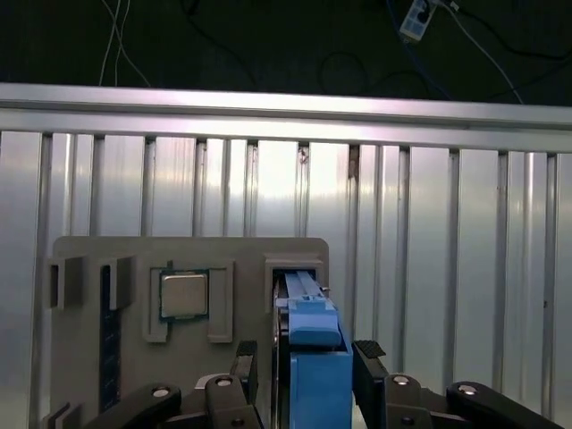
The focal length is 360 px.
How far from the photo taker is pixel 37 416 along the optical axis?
271 mm

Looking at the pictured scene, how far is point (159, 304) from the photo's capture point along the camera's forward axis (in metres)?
0.255

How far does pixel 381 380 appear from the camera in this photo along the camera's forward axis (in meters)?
0.112

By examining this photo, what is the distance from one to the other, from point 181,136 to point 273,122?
7.3 centimetres

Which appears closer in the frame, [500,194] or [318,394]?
[318,394]

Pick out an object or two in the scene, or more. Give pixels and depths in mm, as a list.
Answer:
- upright disk (281, 366): 131 mm

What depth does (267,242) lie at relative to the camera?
26.8 centimetres

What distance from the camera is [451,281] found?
0.923 feet

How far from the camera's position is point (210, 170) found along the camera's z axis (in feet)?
0.911

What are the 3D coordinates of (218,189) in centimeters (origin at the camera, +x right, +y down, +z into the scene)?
(-5.1, -2.2, 27.8)

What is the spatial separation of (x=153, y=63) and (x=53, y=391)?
1077 millimetres

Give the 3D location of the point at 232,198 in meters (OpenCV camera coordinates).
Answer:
(-0.040, -0.015, 0.278)

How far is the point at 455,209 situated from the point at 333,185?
0.100 metres

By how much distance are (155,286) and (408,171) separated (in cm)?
21.4

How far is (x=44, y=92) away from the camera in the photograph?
0.274 metres

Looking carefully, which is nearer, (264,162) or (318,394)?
(318,394)

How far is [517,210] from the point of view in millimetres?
283
